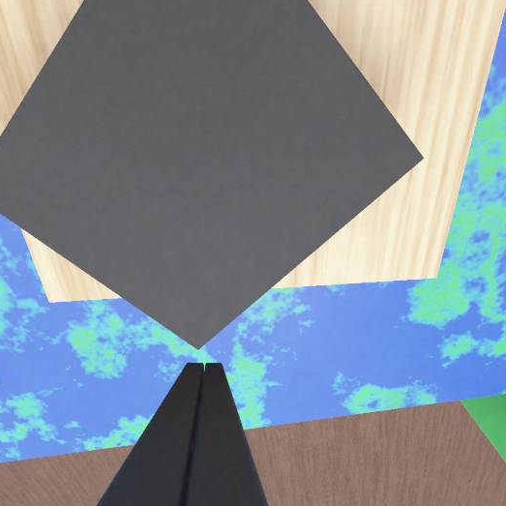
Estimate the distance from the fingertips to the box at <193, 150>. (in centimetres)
11 centimetres
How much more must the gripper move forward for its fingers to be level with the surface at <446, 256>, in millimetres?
167 millimetres
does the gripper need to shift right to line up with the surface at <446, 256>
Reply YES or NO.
YES
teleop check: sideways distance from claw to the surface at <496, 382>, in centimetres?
right by 28 centimetres
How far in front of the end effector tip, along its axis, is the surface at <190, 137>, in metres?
0.10 metres
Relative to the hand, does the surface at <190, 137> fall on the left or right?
left
